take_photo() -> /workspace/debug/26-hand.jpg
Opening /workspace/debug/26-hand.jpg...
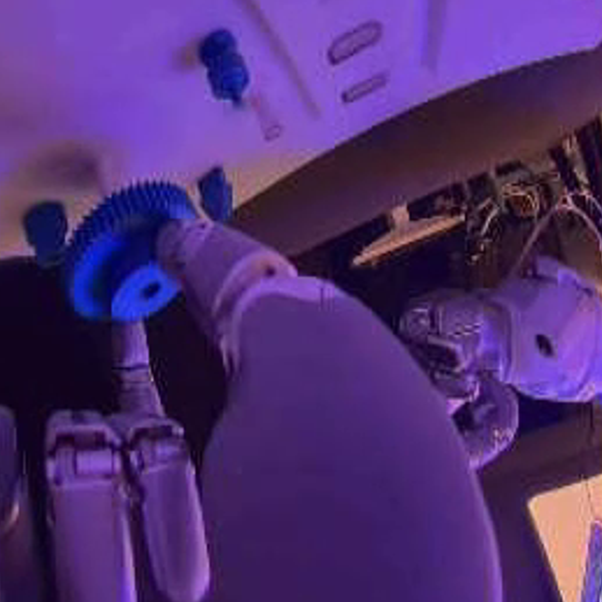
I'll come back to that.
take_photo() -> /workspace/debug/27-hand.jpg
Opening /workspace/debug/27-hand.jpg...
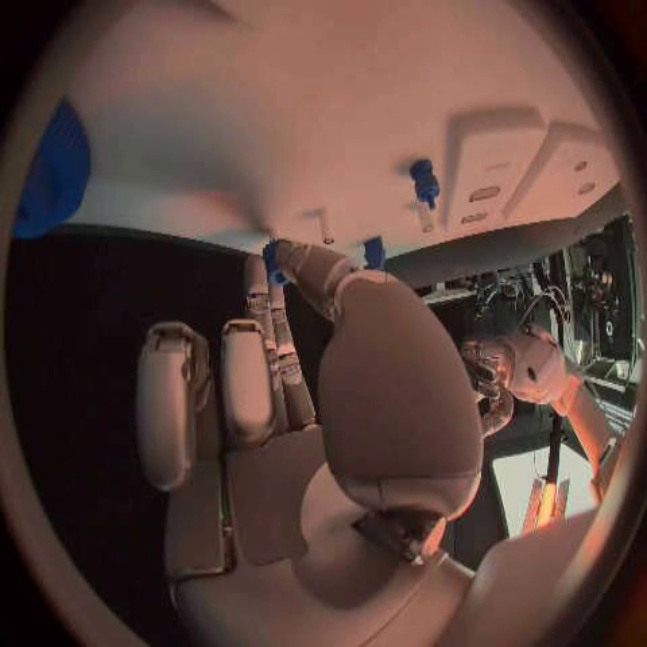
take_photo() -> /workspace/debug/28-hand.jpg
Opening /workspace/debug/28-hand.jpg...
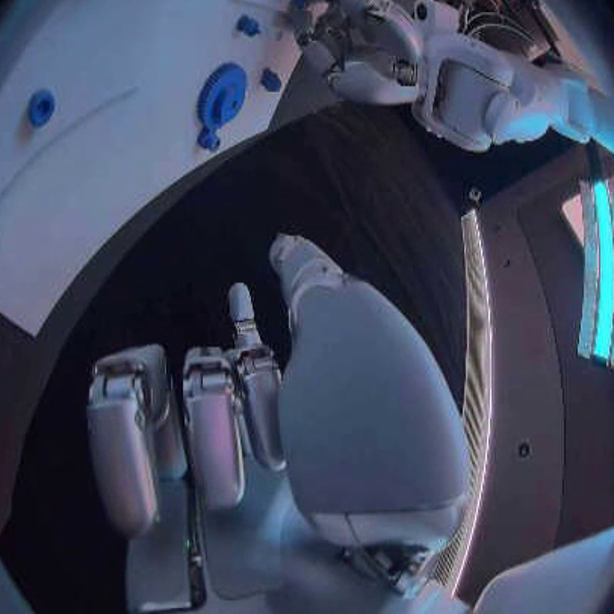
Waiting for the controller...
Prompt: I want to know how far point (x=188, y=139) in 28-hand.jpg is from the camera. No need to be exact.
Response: The depth is 6 in.

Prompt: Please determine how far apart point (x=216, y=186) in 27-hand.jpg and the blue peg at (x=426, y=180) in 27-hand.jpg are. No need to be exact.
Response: 4 in

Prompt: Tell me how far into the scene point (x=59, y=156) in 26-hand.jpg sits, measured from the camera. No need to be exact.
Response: That's 4 in.

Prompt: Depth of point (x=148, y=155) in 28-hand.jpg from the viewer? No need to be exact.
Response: About 5 in from the camera.

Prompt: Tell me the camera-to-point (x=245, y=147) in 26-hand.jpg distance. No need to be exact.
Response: It's 7 in away.

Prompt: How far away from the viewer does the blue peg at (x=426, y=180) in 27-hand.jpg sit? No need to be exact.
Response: Looks like 3 in.

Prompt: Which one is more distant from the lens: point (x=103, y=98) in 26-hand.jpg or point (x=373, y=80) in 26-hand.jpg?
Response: point (x=373, y=80) in 26-hand.jpg

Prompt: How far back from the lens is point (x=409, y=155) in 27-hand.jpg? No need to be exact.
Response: Looks like 3 in.

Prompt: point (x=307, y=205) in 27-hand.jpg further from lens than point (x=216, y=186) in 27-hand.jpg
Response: Yes

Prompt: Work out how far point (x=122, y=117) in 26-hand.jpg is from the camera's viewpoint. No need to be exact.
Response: That's 4 in.

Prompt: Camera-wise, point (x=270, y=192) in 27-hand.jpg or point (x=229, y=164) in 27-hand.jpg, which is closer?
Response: Pretty sure it's point (x=229, y=164) in 27-hand.jpg.

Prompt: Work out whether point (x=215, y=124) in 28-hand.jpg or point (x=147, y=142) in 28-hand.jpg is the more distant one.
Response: Point (x=215, y=124) in 28-hand.jpg is the more distant one.

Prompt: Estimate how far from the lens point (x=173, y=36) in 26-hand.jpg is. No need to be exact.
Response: Around 3 in.

